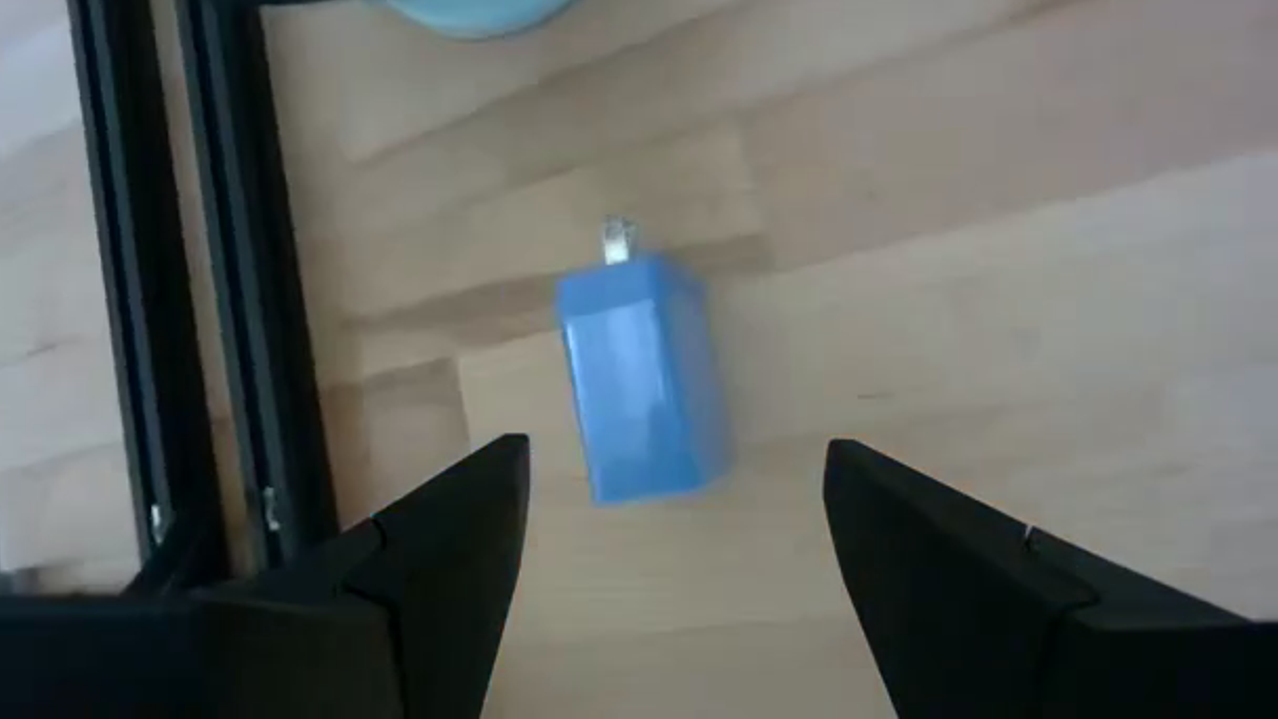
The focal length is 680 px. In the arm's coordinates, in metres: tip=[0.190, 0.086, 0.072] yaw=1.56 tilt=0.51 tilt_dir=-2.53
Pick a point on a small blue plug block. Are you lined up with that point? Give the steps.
Small blue plug block: at (642, 375)
Spot straight below the gripper: (744, 431)
Gap right in the picture ≈ -0.017 m
Gap up in the picture ≈ 0.016 m
Picture right, in the arm's axes = (cos(yaw), sin(yaw)) = (cos(1.56), sin(1.56)) = (0.011, 1.000)
Picture up, in the arm's axes = (-sin(yaw), cos(yaw)) = (-1.000, 0.011)
Move = gap right · picture right + gap up · picture up = -0.017 · (0.011, 1.000) + 0.016 · (-1.000, 0.011) = (-0.016, -0.017) m
New position = tip + move = (0.190, 0.086) + (-0.016, -0.017) = (0.174, 0.069) m
Distance to move = √((-0.016)² + (-0.017)²) = 0.023 m
Lined up (within 0.02 m)? 0.023 ≥ 0.02, so no
